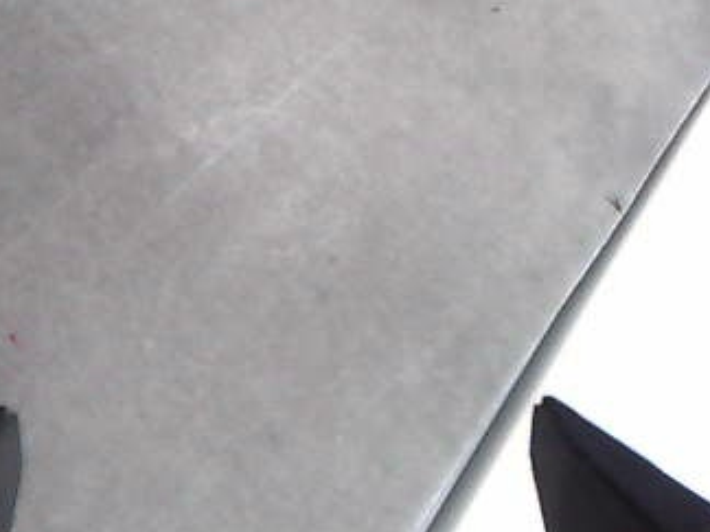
Relative to the camera, the spot at (141,255) sits at a depth of 345 millimetres.
The estimated depth of the spot at (448,3) from the camera is 460 millimetres.
Comparing the spot at (44,130) with the spot at (424,178), the nearer to the camera is the spot at (44,130).
From the lens, the spot at (29,217) is about 329 millimetres away.
The camera depth at the spot at (402,447) is 370 millimetres.
The distance from the camera to the spot at (656,66) is 514 millimetres.
Going straight from the spot at (424,178) to the spot at (402,447) covers 114 millimetres.
Measured point to point, the spot at (141,255) and the spot at (656,66) are 300 millimetres apart.
